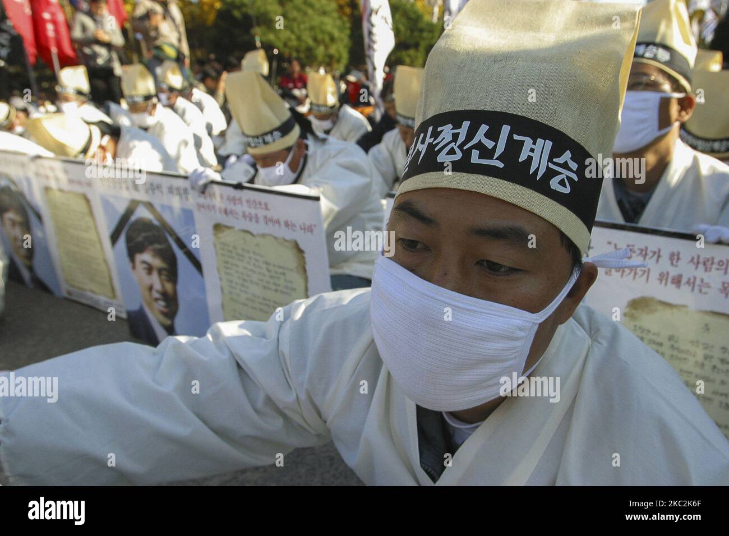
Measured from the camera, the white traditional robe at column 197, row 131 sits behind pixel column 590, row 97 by 302 cm.
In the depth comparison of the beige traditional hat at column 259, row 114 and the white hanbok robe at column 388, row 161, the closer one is the beige traditional hat.
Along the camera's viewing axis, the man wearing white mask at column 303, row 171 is 222 cm out.
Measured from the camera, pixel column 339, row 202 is 206 cm away.
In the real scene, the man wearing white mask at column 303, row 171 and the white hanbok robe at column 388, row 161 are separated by 87 cm, point to point.
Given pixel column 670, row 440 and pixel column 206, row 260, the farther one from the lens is pixel column 206, row 260.
